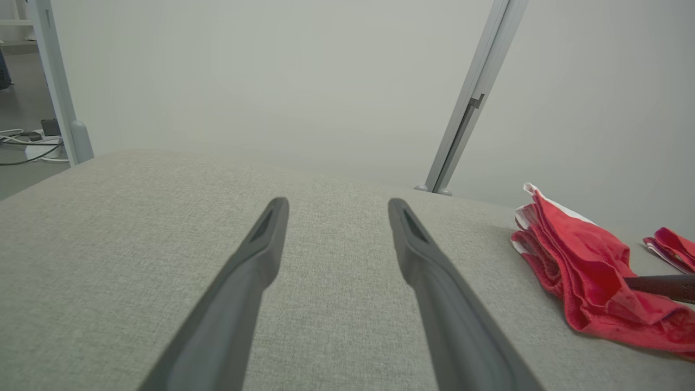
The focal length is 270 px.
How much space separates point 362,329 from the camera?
0.198 metres

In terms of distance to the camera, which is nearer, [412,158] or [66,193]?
[66,193]

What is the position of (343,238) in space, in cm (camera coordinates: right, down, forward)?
(-0.3, 5.5, 28.3)

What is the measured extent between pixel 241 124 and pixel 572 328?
2.385 feet

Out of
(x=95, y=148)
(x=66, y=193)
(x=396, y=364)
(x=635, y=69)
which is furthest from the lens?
(x=95, y=148)

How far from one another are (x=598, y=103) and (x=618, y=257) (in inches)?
21.34

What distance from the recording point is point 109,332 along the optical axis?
0.167 meters

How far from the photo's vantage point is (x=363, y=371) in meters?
0.174

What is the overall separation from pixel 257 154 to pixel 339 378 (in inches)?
25.58

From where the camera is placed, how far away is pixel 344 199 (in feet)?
1.181

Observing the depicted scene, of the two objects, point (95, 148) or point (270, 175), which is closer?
point (270, 175)

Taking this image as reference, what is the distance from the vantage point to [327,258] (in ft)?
0.832

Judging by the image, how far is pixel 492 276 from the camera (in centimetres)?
26.9

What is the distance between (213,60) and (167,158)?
1.138ft

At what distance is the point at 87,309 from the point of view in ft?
0.578

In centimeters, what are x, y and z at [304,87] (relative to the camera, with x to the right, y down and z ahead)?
(-10.0, -24.1, 64.5)

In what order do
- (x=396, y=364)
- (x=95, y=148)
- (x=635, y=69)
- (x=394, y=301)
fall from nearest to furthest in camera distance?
(x=396, y=364) < (x=394, y=301) < (x=635, y=69) < (x=95, y=148)

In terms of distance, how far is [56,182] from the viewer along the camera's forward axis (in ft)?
0.984

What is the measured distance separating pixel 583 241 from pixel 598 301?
7.5 centimetres

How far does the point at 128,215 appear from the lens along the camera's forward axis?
262mm

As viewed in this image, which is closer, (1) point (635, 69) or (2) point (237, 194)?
(2) point (237, 194)

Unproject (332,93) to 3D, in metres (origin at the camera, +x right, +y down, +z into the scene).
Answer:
(-0.033, -0.227, 0.648)

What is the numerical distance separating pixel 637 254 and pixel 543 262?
10.15 inches
